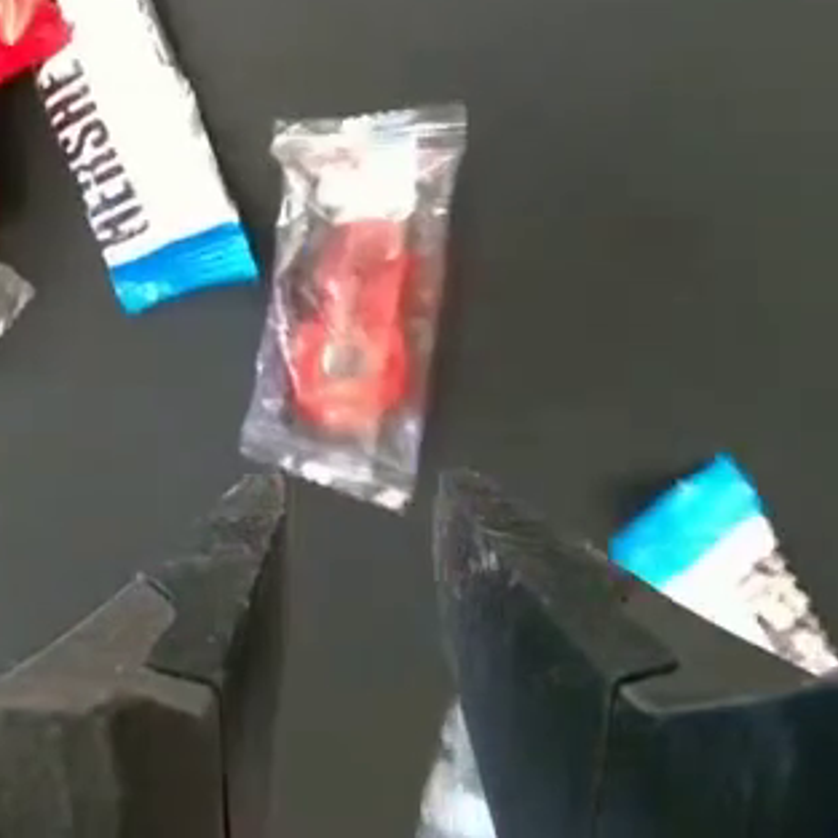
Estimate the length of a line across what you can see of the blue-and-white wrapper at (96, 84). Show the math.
True size ~ 2.9 cm
Opposite edges: (44, 105), (173, 55)
Size in pixels = sqrt((173 - 44)**2 + (105 - 55)**2) = 138 px
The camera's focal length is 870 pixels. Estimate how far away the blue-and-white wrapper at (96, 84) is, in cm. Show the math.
Distance = focal length * true size / size in pixels = 870 * 2.9 / 138 = 18.3 cm
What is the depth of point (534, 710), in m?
0.076
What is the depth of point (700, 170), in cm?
16.2
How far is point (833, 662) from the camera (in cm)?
17.0
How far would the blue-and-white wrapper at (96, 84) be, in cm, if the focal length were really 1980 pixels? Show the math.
Distance = focal length * true size / size in pixels = 1980 * 2.9 / 138 = 41.6 cm
